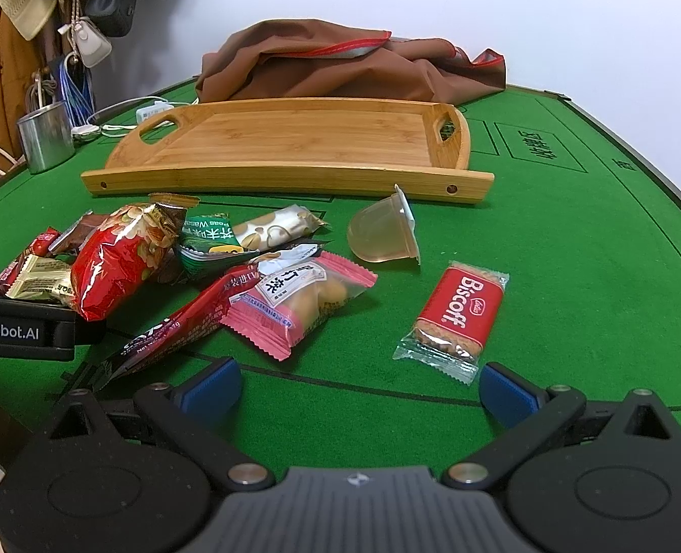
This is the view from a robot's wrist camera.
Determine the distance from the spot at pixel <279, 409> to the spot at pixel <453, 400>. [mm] 74
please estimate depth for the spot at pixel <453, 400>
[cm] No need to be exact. 15
